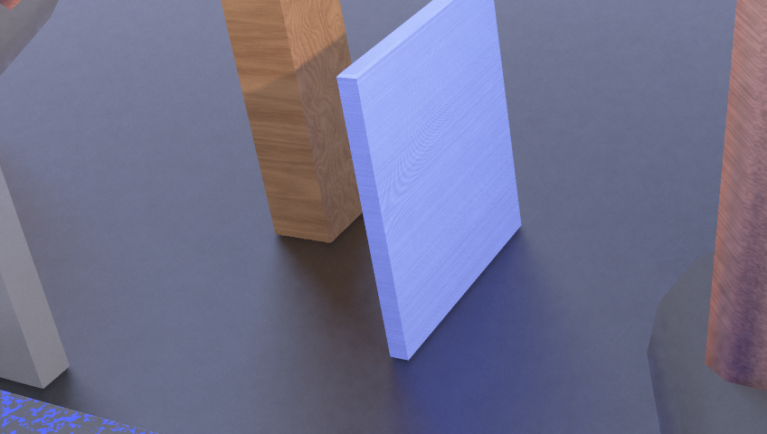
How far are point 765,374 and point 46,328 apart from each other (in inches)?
75.86

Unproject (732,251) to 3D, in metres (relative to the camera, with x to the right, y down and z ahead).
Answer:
(0.095, 0.010, 0.342)

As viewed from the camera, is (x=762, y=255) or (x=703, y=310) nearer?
(x=762, y=255)

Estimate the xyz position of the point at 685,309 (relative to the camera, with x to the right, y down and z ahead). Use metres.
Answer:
(0.098, 0.030, 0.404)

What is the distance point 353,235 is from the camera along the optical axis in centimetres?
244.9

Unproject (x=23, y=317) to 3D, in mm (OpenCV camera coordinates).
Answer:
(-602, 169, 2090)

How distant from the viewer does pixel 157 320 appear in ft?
7.518

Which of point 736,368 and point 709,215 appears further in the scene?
point 709,215

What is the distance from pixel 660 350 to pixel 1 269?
177.5 centimetres

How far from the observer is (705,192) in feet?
7.805

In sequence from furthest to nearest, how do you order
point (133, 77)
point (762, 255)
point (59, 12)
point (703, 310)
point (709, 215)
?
1. point (59, 12)
2. point (133, 77)
3. point (709, 215)
4. point (703, 310)
5. point (762, 255)

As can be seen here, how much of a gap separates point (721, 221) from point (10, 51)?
0.203m

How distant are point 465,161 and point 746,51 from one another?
5.987ft

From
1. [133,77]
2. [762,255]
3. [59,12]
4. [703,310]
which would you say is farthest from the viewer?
[59,12]

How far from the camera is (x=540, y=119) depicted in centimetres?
276.5

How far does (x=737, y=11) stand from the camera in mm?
318

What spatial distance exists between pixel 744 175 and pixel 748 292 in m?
0.034

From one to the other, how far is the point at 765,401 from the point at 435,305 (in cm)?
177.2

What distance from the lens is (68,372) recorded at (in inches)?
86.15

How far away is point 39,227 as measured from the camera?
269.8 cm

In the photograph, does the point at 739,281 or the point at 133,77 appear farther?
the point at 133,77

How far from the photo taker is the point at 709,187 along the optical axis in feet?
7.844

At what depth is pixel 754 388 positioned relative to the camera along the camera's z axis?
34.9cm
